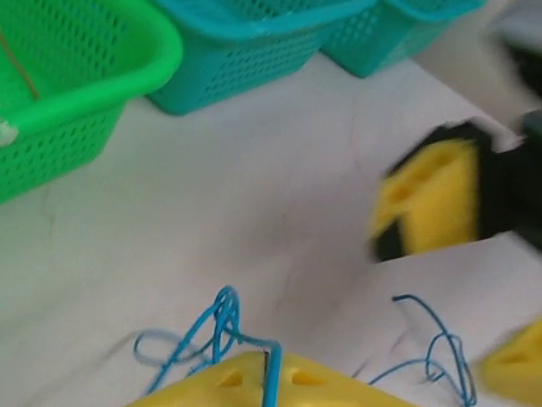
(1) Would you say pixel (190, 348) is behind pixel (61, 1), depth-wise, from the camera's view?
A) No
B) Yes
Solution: A
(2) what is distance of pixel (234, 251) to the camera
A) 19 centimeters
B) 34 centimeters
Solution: B
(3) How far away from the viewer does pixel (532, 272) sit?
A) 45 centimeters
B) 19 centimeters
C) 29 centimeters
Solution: A
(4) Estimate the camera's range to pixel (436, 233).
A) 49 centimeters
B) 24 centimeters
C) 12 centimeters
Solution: B
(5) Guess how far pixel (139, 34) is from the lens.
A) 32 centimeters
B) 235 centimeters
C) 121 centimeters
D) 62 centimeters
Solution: A
